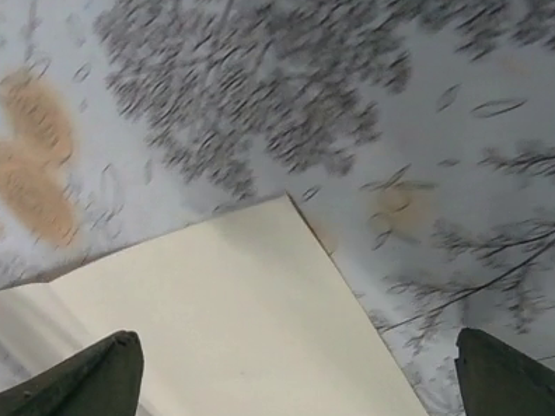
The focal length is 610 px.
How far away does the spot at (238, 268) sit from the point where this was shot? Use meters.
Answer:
Approximately 0.185 meters.
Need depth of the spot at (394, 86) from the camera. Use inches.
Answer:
4.9 inches from the camera.
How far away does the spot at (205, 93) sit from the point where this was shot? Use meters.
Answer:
Estimated at 0.152 meters.
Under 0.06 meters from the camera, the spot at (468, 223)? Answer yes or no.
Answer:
no
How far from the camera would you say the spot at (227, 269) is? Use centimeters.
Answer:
Roughly 18.8 centimeters from the viewpoint.
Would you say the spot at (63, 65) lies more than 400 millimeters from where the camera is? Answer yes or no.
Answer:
no
